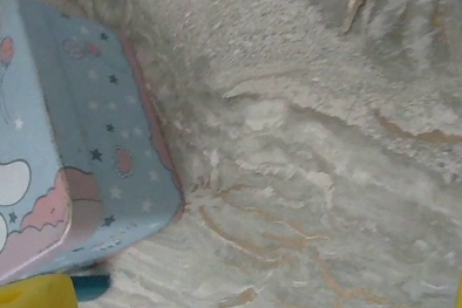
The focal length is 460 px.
- Was the camera aimed too far right to have the tin seen at column 14, row 156 centred?
= yes
- If the camera pans steadily, which direction, right or left, keeps the teal glint seen at column 94, row 281 in view the longest?
= left
- Drag the tin seen at column 14, row 156 horizontally toward the nearest side edge of the frame. Which of its sides is at the back, right or left?
= right
